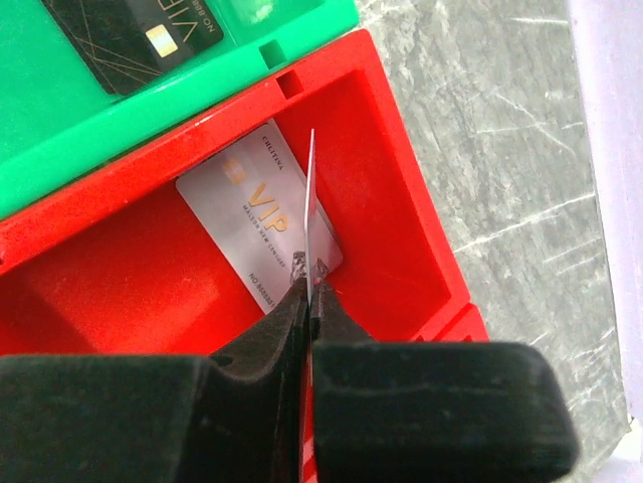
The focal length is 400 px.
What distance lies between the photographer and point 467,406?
0.101 ft

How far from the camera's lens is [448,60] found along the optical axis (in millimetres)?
250

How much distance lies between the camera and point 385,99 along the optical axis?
133 mm

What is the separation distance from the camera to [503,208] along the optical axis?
29.8 cm

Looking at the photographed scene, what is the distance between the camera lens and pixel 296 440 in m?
0.07

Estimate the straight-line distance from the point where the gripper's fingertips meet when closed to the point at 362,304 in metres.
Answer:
0.04

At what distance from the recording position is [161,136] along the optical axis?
104 millimetres

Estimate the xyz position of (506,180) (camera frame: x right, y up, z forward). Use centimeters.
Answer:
(13.3, 4.3, 29.5)

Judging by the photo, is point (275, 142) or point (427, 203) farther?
point (275, 142)

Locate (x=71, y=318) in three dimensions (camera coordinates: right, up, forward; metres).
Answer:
(-0.108, -0.034, 0.165)

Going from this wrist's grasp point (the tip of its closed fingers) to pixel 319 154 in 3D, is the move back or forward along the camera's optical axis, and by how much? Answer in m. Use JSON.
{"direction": "forward", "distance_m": 0.032}

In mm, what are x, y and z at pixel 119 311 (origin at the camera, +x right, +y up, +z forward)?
(-93, -32, 173)

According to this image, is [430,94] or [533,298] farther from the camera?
[533,298]

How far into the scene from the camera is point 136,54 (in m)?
0.16

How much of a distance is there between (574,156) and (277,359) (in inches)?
13.90

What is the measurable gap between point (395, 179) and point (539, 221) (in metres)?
0.23

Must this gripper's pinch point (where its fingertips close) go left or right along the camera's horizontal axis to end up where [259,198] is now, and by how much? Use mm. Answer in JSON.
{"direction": "left", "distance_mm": 31}

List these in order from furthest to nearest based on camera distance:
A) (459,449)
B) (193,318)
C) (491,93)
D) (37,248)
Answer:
(491,93) → (193,318) → (37,248) → (459,449)

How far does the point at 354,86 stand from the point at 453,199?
15.9 cm

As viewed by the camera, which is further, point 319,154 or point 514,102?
point 514,102

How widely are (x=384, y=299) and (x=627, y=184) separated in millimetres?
325

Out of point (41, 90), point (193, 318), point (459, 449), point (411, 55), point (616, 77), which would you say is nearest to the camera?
point (459, 449)

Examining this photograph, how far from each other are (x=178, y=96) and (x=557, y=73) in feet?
1.02

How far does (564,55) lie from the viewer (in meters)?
0.31

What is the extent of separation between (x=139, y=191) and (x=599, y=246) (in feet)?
1.36

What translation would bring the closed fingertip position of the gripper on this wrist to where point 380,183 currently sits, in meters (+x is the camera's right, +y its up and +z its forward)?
(0.023, 0.039, 0.007)

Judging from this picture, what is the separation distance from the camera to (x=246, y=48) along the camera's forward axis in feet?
0.36
